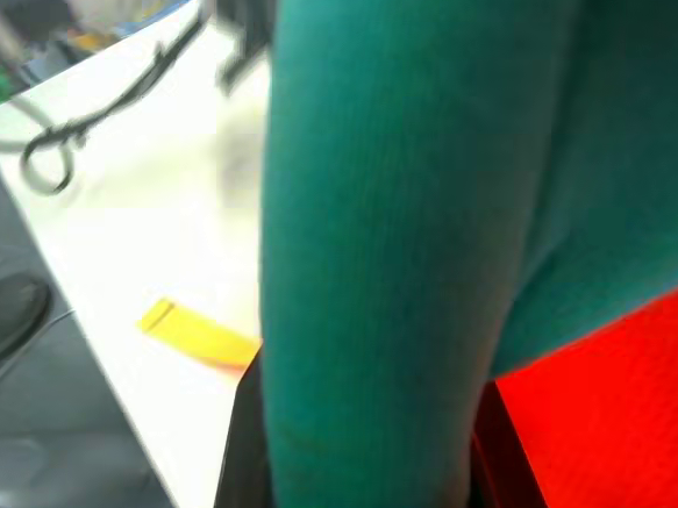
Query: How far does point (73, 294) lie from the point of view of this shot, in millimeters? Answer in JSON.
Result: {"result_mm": 320}
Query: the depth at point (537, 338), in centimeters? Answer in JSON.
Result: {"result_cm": 6.6}
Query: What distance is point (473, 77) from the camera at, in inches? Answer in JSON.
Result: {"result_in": 1.9}
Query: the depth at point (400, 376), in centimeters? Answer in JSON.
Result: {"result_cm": 5.0}
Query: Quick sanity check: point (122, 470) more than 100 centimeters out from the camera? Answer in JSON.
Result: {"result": false}
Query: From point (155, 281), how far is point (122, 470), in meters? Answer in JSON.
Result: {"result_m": 0.211}
